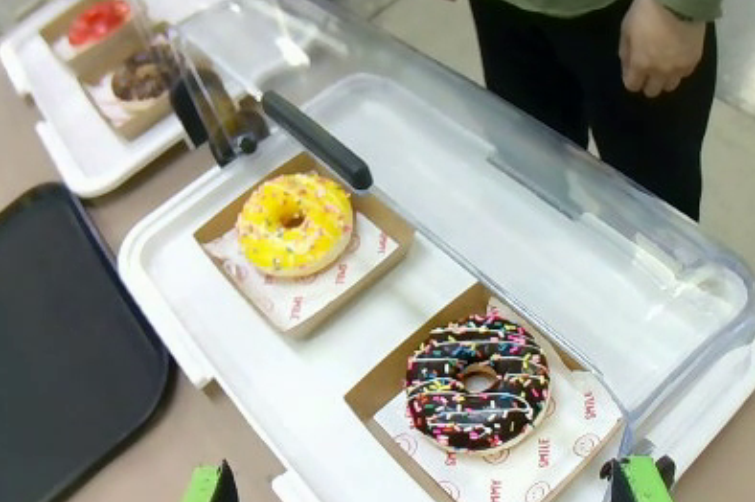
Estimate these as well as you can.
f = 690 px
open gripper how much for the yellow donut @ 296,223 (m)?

approximately 0.093 meters

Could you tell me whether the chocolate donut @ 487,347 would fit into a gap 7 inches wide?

yes

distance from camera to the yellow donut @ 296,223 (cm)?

approximately 53.3 centimeters

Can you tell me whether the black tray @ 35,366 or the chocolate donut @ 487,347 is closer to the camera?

the chocolate donut

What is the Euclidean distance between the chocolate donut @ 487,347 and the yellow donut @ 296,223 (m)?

approximately 0.197 meters

